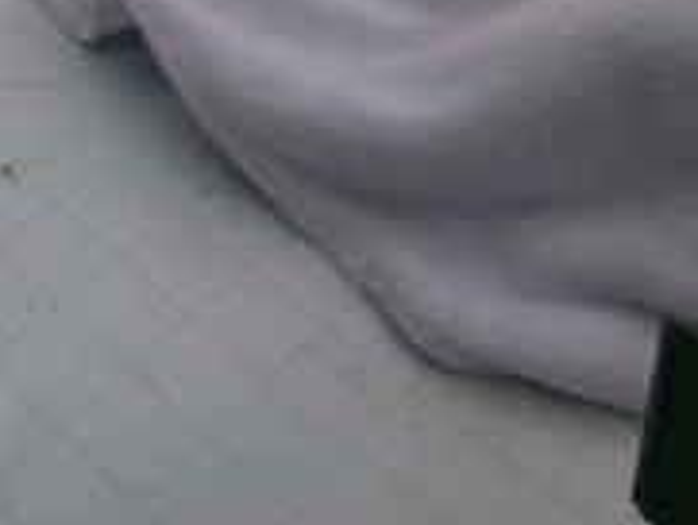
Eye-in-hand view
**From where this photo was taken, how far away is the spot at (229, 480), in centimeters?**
around 16.3 cm

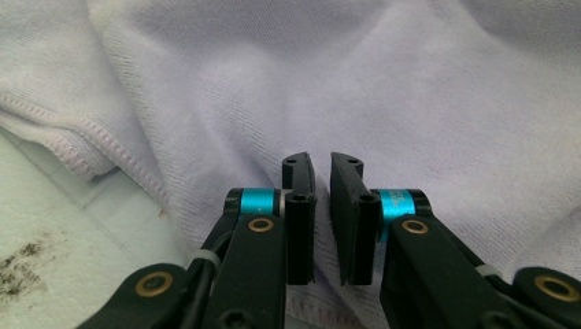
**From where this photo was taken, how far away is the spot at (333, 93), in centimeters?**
around 13.5 cm

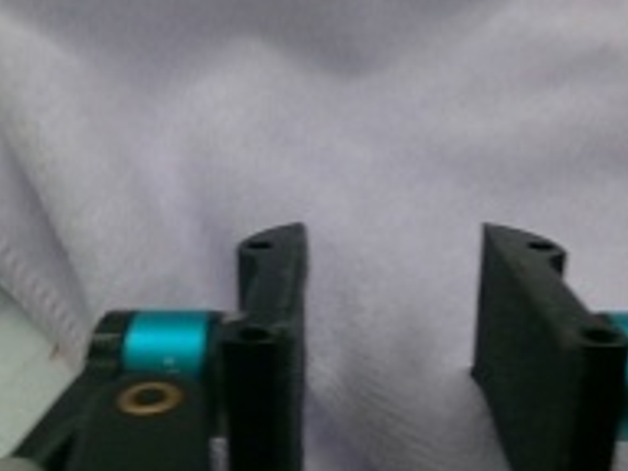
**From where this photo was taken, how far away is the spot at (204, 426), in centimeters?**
around 6.6 cm

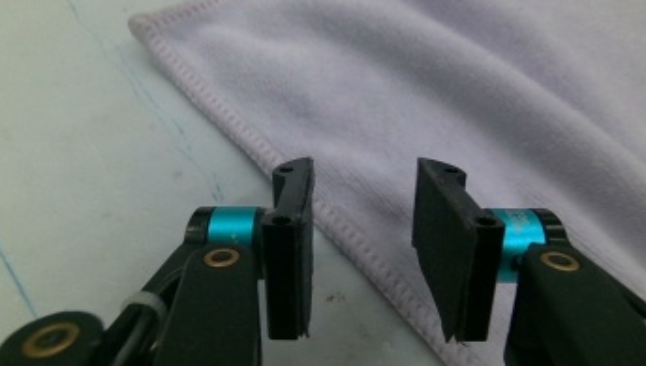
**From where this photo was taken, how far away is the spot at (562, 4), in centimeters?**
around 16.0 cm

